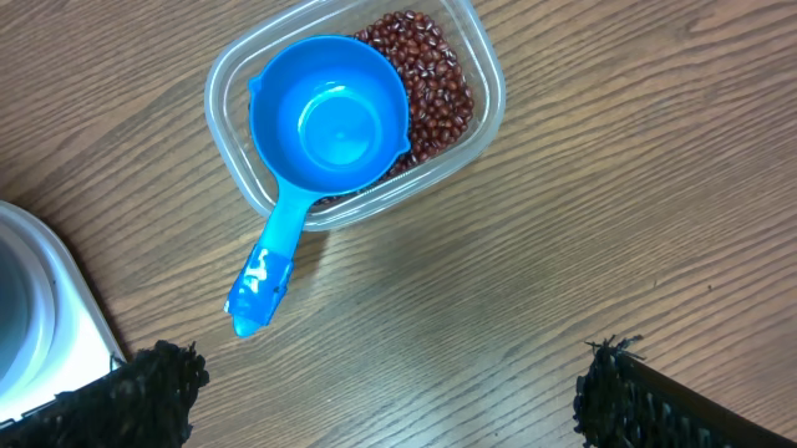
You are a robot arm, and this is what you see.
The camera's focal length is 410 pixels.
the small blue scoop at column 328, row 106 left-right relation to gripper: Left
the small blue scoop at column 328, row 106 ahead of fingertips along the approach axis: 7.8 inches
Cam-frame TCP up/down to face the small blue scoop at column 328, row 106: Up
